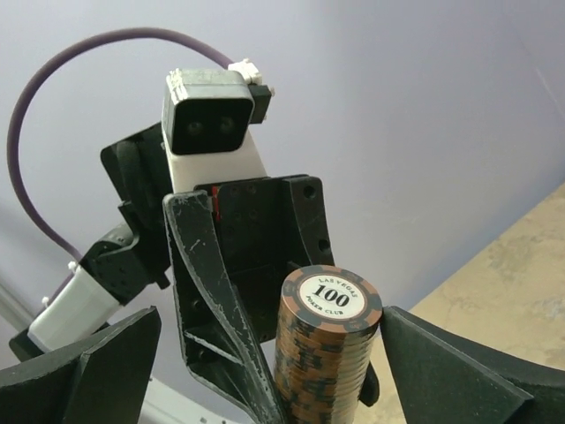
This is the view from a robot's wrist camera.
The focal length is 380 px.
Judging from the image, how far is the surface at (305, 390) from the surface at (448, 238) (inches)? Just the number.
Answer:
27
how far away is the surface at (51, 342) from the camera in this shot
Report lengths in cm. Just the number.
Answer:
41
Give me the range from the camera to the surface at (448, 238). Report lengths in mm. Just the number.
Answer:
761
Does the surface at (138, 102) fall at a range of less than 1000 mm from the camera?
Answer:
yes
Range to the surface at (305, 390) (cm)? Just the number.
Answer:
15
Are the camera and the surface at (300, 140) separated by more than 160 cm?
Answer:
no
